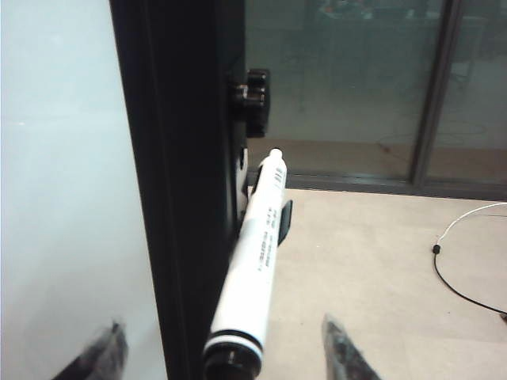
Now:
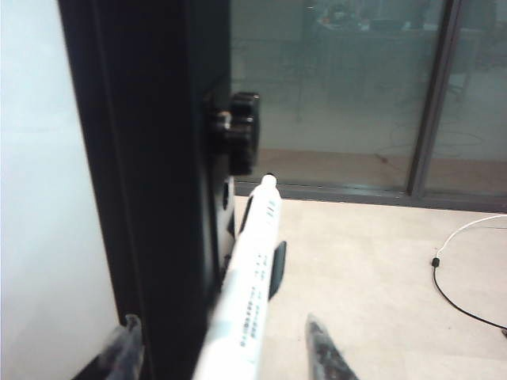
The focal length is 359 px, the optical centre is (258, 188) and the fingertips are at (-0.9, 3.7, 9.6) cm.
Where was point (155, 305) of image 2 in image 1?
[186, 251]
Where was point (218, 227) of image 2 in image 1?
[236, 185]
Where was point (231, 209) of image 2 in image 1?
[246, 173]
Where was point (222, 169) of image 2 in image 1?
[240, 133]
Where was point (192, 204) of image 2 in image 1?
[217, 161]
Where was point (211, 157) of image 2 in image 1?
[231, 123]
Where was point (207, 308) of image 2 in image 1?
[228, 253]
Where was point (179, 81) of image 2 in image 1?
[209, 58]
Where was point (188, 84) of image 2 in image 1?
[216, 60]
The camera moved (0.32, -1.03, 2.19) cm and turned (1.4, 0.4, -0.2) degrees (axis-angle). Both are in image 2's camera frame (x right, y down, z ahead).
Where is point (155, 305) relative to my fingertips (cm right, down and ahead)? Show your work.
Match in image 1: (186, 251)
Lens distortion: small
Corrected for the turn = (186, 251) rotated by (-1.4, -0.4, 0.2) degrees = (183, 260)
Parallax in y = 260 − 305 = -45 px
Pixels from centre = 260 − 188 = 72 px
Depth = (focal length × move down − pixels from centre × move ahead) ÷ parallax = (359 × (-1.03) − 72 × 2.19) ÷ (-45) = (-369.77 − 157.68) ÷ (-45) = -527.45 ÷ (-45) = 11.7 cm
Right of the camera = (x − centre x) × depth ÷ focal length = (155 − 258) × 11.7 ÷ 359 = -3.4 cm
Down from the camera = (y − centre y) × depth ÷ focal length = (305 − 188) × 11.7 ÷ 359 = 3.8 cm
From the fingertips = (right, down, depth) − fingertips = (-3.4, 3.8, 11.7) − (-0.9, 3.7, 9.6) = (-2.5, 0.1, 2.1) cm
Between the fingers? no
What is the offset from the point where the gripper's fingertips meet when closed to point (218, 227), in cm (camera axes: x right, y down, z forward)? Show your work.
Match in image 1: (236, 185)
Lens distortion: small
Corrected for the turn = (236, 185) rotated by (-1.4, -0.4, 0.2) degrees = (233, 194)
Parallax in y = 194 − 227 = -33 px
Pixels from centre = 194 − 188 = 6 px
Depth = (focal length × move down − pixels from centre × move ahead) ÷ parallax = (359 × (-1.03) − 6 × 2.19) ÷ (-33) = (-369.77 − 13.14) ÷ (-33) = -382.91 ÷ (-33) = 11.6 cm
Right of the camera = (x − centre x) × depth ÷ focal length = (218 − 258) × 11.6 ÷ 359 = -1.3 cm
Down from the camera = (y − centre y) × depth ÷ focal length = (227 − 188) × 11.6 ÷ 359 = 1.3 cm
From the fingertips = (right, down, depth) − fingertips = (-1.3, 1.3, 11.6) − (-0.9, 3.7, 9.6) = (-0.4, -2.4, 2.0) cm
Between the fingers? no
